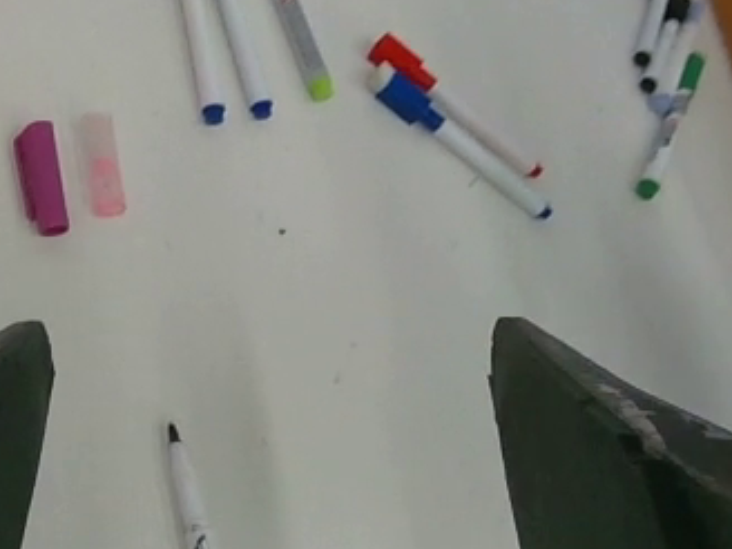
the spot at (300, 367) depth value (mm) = 334
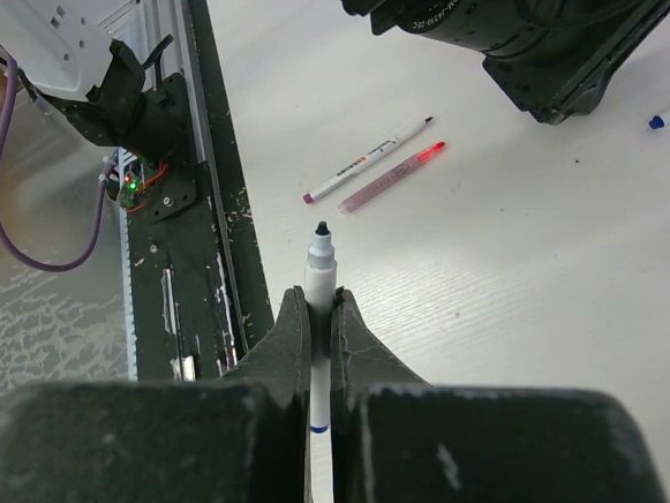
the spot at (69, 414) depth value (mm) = 33
